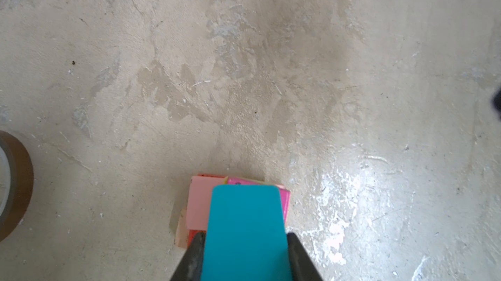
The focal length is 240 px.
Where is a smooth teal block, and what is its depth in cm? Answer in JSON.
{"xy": [247, 280], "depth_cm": 7.4}
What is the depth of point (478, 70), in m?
0.212
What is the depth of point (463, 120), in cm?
20.3
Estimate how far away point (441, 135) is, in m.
0.201
